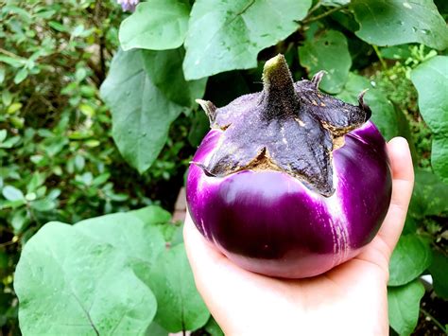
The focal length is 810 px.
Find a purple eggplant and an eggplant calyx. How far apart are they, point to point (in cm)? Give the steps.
Purple eggplant: at (288, 178), depth: about 46.0 cm
Eggplant calyx: at (284, 129), depth: about 47.8 cm
Gap across the image: about 2.9 cm
Depth gap = 47.8 - 46.0 = 1.8 cm
Distance = sqrt(gap across the image^2 + depth gap^2) = sqrt(2.9^2 + 1.8^2) = 3.4 cm
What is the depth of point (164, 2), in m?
0.65
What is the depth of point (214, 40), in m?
0.58
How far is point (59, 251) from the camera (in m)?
0.59
